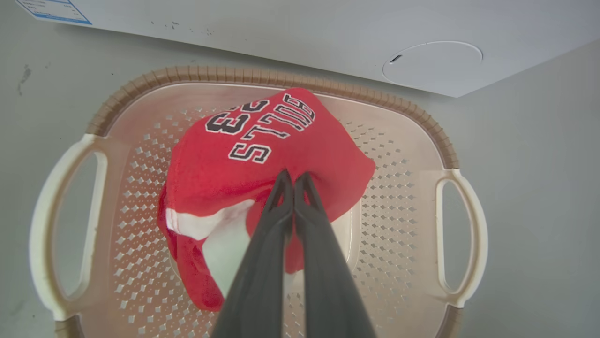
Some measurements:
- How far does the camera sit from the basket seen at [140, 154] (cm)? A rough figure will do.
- Depth: 20 cm.
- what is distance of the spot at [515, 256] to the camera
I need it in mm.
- Estimated at 401 mm.
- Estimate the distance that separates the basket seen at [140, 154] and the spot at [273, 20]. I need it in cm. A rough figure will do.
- About 19 cm, straight-line.
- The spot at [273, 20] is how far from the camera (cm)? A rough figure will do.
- Close to 25 cm.
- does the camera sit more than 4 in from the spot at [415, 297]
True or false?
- True
